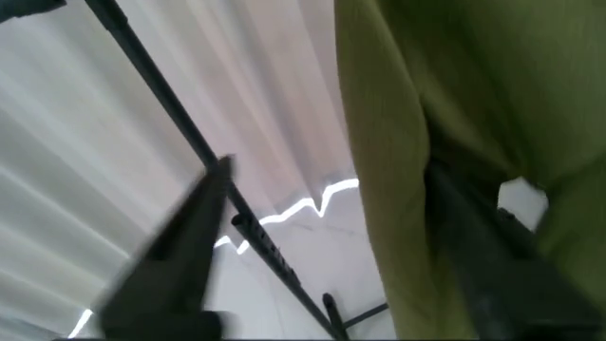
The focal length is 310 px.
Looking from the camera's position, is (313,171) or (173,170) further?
(313,171)

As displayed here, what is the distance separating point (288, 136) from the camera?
1208 mm

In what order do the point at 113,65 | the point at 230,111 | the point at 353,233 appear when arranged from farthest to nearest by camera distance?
the point at 353,233, the point at 230,111, the point at 113,65

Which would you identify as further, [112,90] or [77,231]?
[77,231]

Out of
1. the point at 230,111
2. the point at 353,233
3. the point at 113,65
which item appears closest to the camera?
the point at 113,65

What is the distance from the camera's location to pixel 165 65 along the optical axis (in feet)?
3.00

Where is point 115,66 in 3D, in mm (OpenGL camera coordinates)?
(-533, 294, -862)

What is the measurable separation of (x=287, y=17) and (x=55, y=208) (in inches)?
39.67

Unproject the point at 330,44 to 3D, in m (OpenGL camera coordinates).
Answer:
(0.090, 0.423, -1.030)

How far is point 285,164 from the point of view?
4.241ft

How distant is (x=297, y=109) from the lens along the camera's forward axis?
3.833 ft

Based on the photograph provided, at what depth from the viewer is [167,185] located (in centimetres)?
115.7

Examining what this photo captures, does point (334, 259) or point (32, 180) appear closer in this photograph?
point (32, 180)

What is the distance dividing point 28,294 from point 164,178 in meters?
0.74

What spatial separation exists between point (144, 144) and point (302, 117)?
0.57m

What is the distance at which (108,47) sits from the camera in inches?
32.19

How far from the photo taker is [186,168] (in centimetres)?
114.0

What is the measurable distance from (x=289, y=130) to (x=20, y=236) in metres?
1.01

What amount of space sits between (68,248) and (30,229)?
146 millimetres

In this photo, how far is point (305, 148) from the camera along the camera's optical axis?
129.1 centimetres

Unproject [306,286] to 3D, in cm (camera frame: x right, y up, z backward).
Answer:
(1.3, -44.8, -117.9)

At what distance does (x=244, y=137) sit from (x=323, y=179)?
0.46m

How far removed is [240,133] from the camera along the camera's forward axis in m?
1.15
